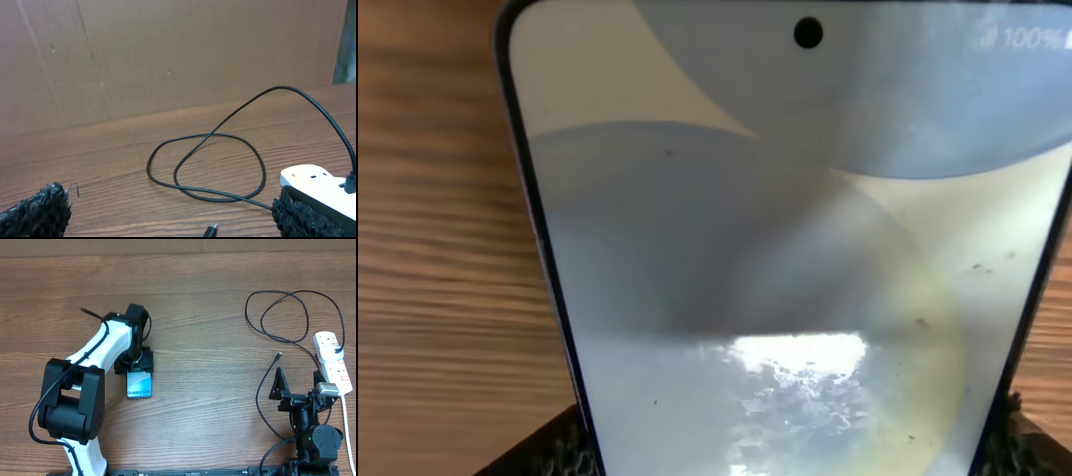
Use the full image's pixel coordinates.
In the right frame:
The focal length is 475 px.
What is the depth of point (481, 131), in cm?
8.7
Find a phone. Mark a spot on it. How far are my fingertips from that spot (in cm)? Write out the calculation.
Where the fingertips would meet: at (764, 432), depth: about 9.5 cm
Phone: at (798, 219), depth: about 6.7 cm
Ahead = object depth - fingertip depth = 6.7 - 9.5 = -2.8 cm
Right of the fingertips: about 0.5 cm
Down from the fingertips: about -4.0 cm
Total distance = sqrt(ahead^2 + right^2 + down^2) = sqrt((-2.8)^2 + 0.5^2 + (-4.0)^2) = 4.9 cm
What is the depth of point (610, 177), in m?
0.065
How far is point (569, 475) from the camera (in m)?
0.085
